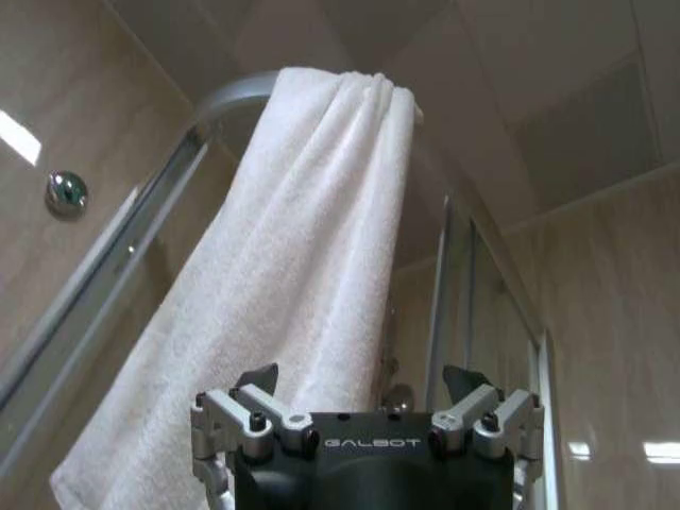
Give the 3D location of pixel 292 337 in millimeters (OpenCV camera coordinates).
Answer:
(-57, 58, 360)

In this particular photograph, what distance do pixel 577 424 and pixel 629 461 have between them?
0.10 meters

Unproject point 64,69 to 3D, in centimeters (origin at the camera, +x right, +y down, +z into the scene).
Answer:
(-78.9, -40.5, 94.7)

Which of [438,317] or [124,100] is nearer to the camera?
[438,317]

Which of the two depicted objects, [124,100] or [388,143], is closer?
[388,143]

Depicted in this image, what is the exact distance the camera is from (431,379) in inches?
20.36

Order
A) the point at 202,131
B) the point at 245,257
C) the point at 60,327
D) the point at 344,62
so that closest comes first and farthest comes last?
the point at 245,257
the point at 60,327
the point at 202,131
the point at 344,62

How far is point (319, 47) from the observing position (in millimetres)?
944

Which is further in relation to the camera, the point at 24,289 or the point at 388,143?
the point at 24,289

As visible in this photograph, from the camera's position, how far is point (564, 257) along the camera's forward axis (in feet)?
3.23

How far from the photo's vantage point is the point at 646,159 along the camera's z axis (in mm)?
908

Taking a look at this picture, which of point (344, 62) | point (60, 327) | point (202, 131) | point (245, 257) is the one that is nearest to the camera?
point (245, 257)

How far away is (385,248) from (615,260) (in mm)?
782

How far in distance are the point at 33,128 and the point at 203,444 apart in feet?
3.58

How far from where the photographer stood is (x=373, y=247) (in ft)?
1.38

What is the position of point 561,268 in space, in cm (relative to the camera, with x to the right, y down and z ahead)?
(60.6, 1.1, 97.4)

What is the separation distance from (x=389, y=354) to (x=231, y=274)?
0.86 metres

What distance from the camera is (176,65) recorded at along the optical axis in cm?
108.6

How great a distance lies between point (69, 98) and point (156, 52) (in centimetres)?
26.6

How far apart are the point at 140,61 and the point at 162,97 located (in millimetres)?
98

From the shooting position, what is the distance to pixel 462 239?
0.67 metres

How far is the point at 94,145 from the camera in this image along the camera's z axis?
0.97 m

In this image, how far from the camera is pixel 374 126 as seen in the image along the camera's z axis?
53.7 centimetres
